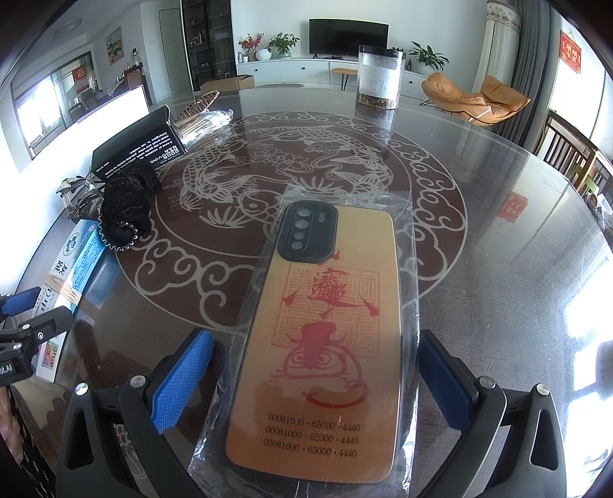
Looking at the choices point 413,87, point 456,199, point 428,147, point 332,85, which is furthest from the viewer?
point 332,85

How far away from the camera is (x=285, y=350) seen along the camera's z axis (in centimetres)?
9.6

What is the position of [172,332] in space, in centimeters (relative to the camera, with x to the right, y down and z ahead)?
(-8.2, 4.2, 11.8)

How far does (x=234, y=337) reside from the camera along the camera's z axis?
0.118m

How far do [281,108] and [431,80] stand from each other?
1923mm

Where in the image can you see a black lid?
(373, 50)

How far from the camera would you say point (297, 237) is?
139 mm

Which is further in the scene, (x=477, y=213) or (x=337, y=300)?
(x=477, y=213)

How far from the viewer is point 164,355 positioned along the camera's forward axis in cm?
10.9

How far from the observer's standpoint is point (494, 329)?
11.5 centimetres

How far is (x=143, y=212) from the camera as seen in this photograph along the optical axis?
0.155 metres

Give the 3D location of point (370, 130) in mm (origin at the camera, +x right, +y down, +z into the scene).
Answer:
(82, -179, 277)

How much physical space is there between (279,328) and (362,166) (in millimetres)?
181

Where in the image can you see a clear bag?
(326, 337)

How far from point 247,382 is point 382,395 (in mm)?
56

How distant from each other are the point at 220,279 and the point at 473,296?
167 mm

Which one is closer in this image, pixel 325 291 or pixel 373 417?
pixel 373 417

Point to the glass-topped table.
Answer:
(478, 229)

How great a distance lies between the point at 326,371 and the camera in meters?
0.090

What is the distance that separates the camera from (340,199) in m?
0.183
